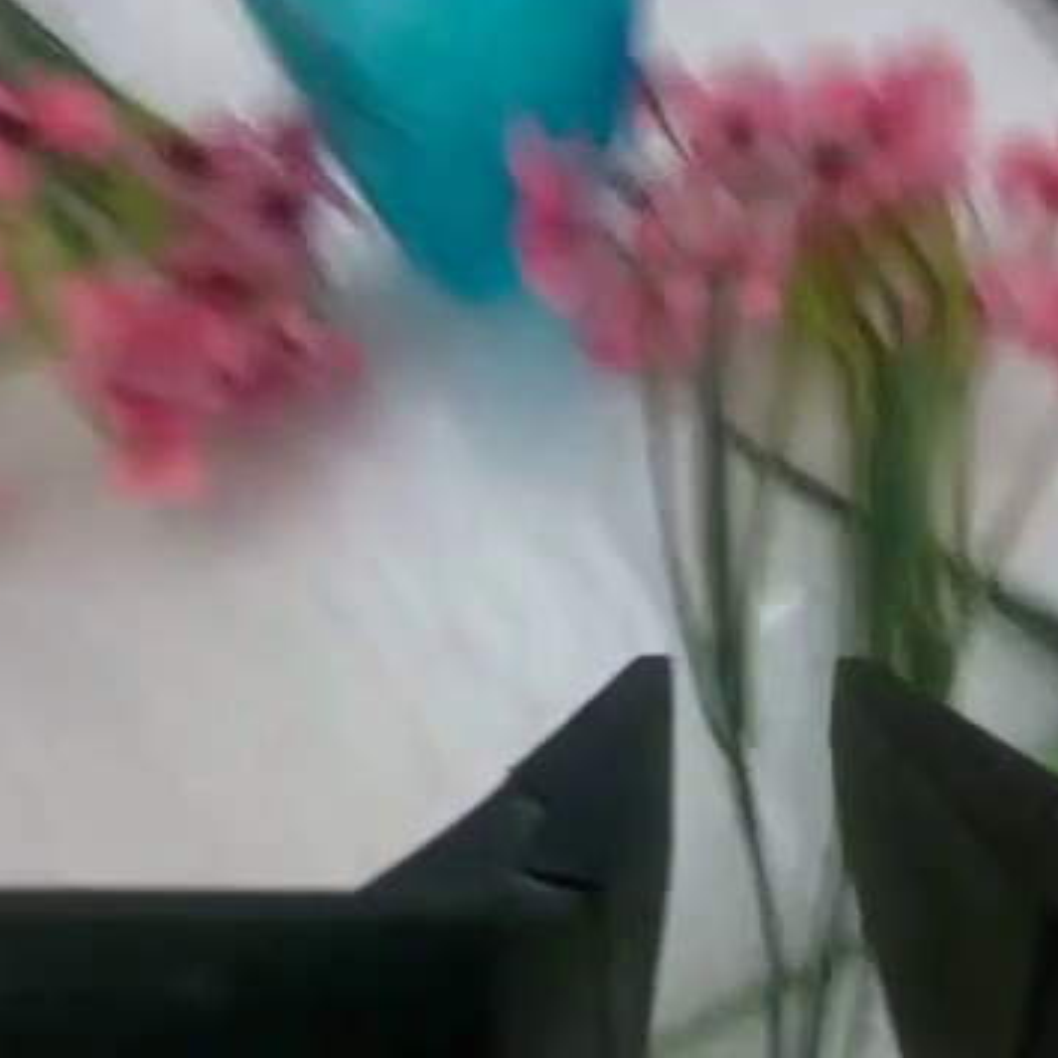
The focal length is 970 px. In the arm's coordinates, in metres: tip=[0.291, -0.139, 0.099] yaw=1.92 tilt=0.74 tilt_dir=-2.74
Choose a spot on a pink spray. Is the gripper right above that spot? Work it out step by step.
Pink spray: at (859, 207)
Going straight down, the gripper lands at: (741, 791)
Gap right in the picture ≈ 0.029 m
Gap up in the picture ≈ 0.123 m
Picture right, in the arm's axes = (cos(yaw), sin(yaw)) = (cos(1.92), sin(1.92)) = (-0.342, 0.940)
Picture up, in the arm's axes = (-sin(yaw), cos(yaw)) = (-0.940, -0.342)
Move = gap right × picture right + gap up × picture up = 0.029 × (-0.342, 0.940) + 0.123 × (-0.940, -0.342) = (-0.126, -0.015) m
New position = tip + move = (0.291, -0.139) + (-0.126, -0.015) = (0.165, -0.154) m
Distance to move = √((-0.126)² + (-0.015)²) = 0.127 m
Lined up (within 0.02 m)? 0.127 ≥ 0.02, so no
